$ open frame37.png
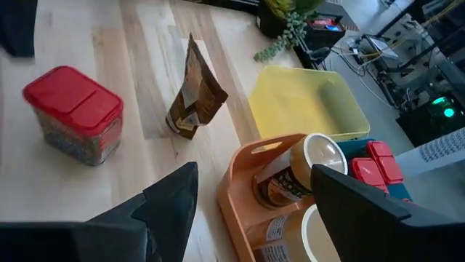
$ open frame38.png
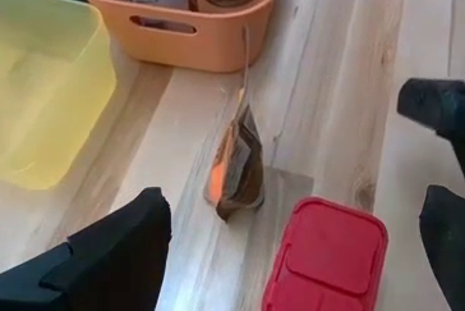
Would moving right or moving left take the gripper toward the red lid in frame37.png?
Left.
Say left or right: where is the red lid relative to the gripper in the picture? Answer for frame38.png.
Right.
